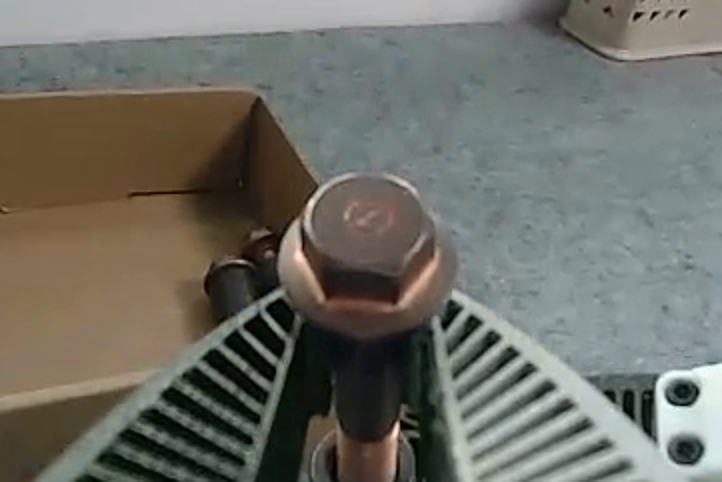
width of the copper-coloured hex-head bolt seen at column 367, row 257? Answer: 19 mm
